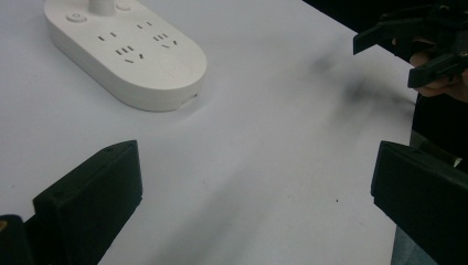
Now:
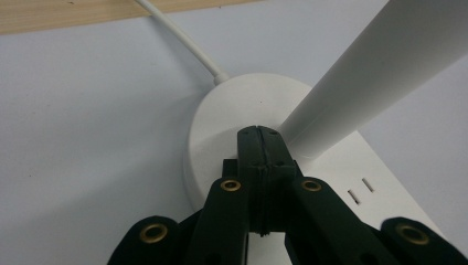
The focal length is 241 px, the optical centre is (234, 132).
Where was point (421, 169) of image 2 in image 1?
[211, 39]
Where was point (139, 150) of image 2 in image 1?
[22, 32]
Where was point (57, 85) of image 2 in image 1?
out of view
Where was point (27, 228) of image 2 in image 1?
out of view
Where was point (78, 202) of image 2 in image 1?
out of view
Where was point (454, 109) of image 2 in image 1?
[241, 17]
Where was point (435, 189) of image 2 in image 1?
[219, 46]
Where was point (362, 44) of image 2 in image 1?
out of view
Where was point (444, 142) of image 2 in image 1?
[230, 30]
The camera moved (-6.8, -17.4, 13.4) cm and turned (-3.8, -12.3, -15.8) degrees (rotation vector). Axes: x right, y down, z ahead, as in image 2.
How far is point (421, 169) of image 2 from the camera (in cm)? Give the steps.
In image 1: (211, 39)
Lens distortion: small
With the camera's turn undone = (211, 39) rotated by (3.8, 12.3, 15.8) degrees = (292, 23)
Disparity in y = 23 − 169 = -146 px
Pixels from centre = 23 − 132 = -109 px
Depth = (focal length × move down − pixels from centre × move ahead) / disparity = (241 × (-17.4) − (-109) × 13.4) / (-146) = (-4193.4 − (-1460.6)) / (-146) = -2732.8 / (-146) = 18.7 cm
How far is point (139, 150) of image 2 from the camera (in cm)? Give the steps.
In image 1: (22, 32)
Lens distortion: small
With the camera's turn undone = (22, 32) rotated by (3.8, 12.3, 15.8) degrees = (126, -15)
Disparity in y = -15 − 150 = -165 px
Pixels from centre = -15 − 132 = -147 px
Depth = (focal length × move down − pixels from centre × move ahead) / disparity = (241 × (-17.4) − (-147) × 13.4) / (-165) = (-4193.4 − (-1969.8)) / (-165) = -2223.6 / (-165) = 13.5 cm
